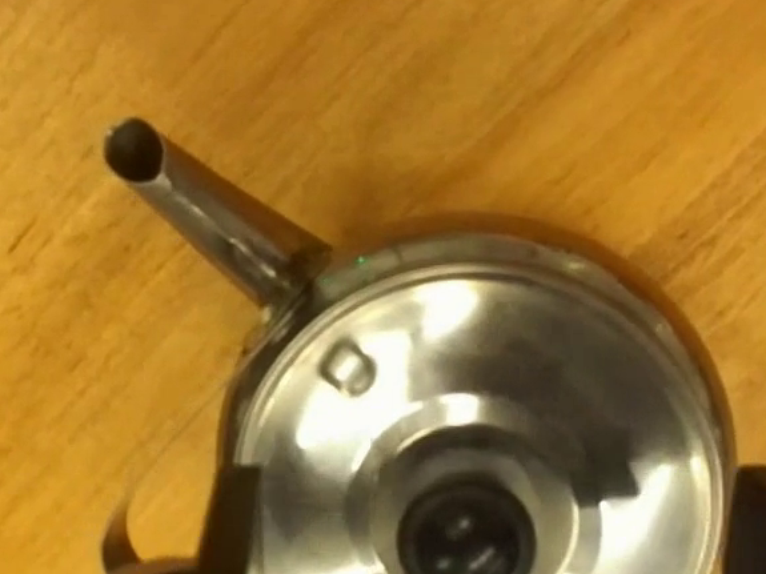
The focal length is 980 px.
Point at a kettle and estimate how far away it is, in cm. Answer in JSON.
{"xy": [478, 420], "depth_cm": 17.9}
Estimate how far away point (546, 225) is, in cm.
25.1
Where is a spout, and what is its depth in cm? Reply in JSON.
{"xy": [265, 253], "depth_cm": 20.8}
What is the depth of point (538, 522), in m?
0.179
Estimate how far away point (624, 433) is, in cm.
18.1
